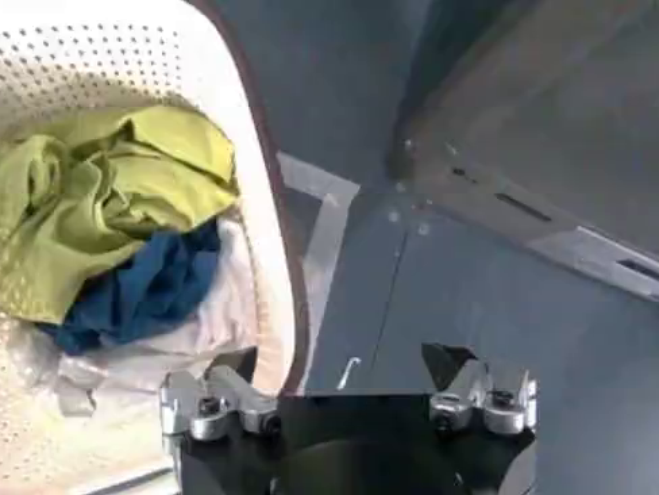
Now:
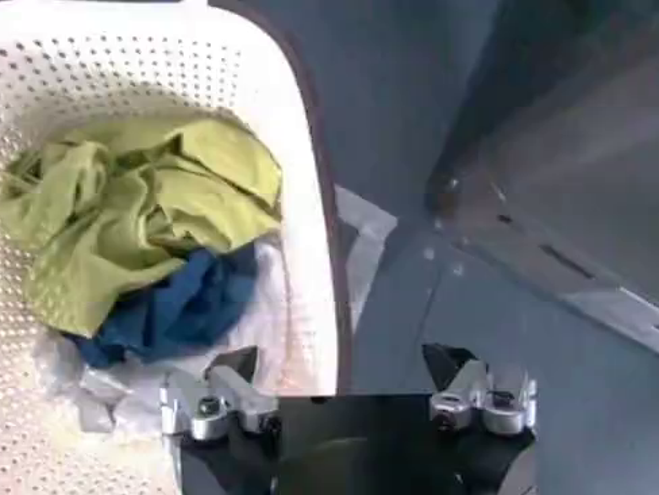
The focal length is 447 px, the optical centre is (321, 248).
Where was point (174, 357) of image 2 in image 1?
[146, 337]
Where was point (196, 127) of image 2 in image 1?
[145, 113]
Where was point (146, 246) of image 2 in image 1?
[106, 231]
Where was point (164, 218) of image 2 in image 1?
[121, 202]
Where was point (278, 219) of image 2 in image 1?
[236, 194]
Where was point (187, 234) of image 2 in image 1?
[145, 216]
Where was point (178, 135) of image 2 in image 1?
[129, 122]
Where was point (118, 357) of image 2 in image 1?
[91, 342]
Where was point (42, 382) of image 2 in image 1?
[20, 374]
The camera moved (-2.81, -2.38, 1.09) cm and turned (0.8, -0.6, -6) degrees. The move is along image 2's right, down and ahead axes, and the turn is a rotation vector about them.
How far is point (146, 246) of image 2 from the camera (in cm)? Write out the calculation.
In image 1: (106, 231)
Lens distortion: small
With the camera's turn undone = (106, 231) rotated by (-0.8, 0.6, 6) degrees = (114, 215)
Disparity in x = 114 - 146 = -32 px
Pixels from centre = 114 - 321 = -207 px
Depth = (focal length * move right - pixels from centre * move ahead) / disparity = (447 * (-2.81) - (-207) * 1.09) / (-32) = (-1256.07 - (-225.63)) / (-32) = -1030.44 / (-32) = 32.2 cm
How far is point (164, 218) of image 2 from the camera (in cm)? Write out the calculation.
In image 1: (121, 202)
Lens distortion: small
With the camera's turn undone = (121, 202) rotated by (-0.8, 0.6, 6) degrees = (132, 188)
Disparity in x = 132 - 164 = -32 px
Pixels from centre = 132 - 321 = -189 px
Depth = (focal length * move right - pixels from centre * move ahead) / disparity = (447 * (-2.81) - (-189) * 1.09) / (-32) = (-1256.07 - (-206.01)) / (-32) = -1050.06 / (-32) = 32.8 cm
